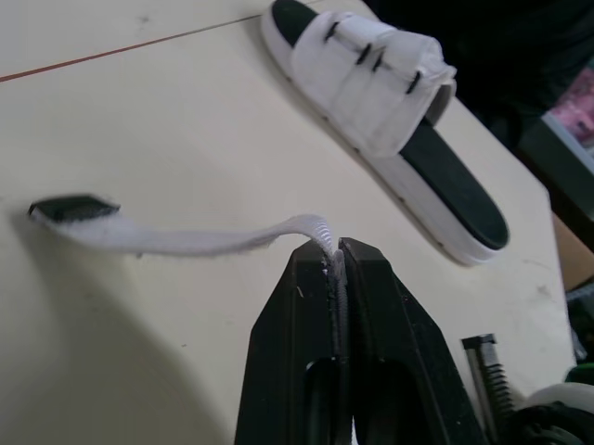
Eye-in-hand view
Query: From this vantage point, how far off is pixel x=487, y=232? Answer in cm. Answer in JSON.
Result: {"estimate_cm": 29.6}
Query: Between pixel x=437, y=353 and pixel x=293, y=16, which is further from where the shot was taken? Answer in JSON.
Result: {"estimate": "pixel x=293, y=16"}
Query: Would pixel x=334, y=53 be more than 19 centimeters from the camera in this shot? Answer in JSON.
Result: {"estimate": true}
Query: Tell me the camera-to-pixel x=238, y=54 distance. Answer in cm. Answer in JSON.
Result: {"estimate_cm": 29.0}
